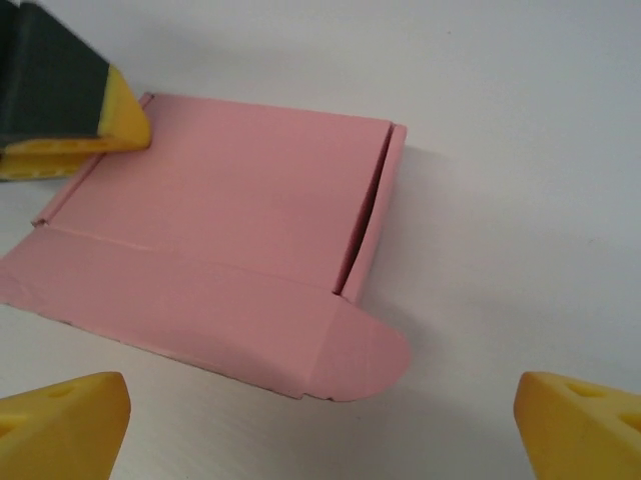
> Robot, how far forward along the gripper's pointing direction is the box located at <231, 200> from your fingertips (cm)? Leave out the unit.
10.1
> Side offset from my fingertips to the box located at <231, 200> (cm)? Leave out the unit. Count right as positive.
-4.3
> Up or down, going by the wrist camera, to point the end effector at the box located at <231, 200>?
up
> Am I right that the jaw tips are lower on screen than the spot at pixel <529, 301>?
yes
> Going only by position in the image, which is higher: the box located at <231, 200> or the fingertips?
the box located at <231, 200>
